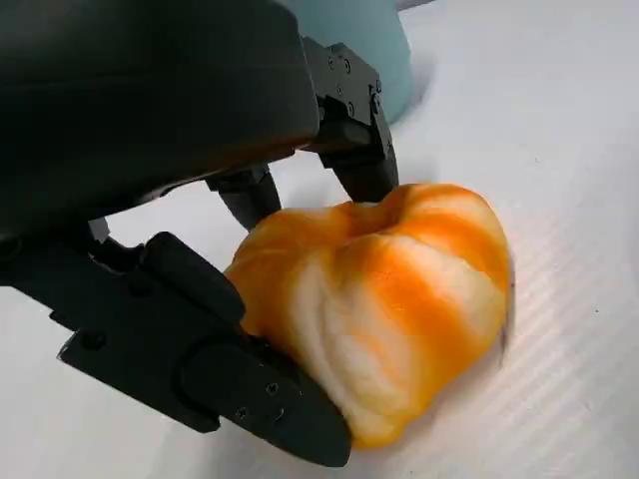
**Which sits further from the lens, the surface at 406,95 or the mug near 369,40?
A: the surface at 406,95
B: the mug near 369,40**
A: the surface at 406,95

**Checking: how far is the surface at 623,124 from my camera right now?
A: 9 centimetres
B: 15 centimetres**
B: 15 centimetres

**Give the 3D distance separating the mug near 369,40 and the surface at 513,186.
A: 9 centimetres
B: 6 centimetres**
A: 9 centimetres

**Could you estimate how far the surface at 475,187 is from the camera?
A: 24 centimetres
B: 16 centimetres
C: 52 centimetres
D: 35 centimetres**
B: 16 centimetres

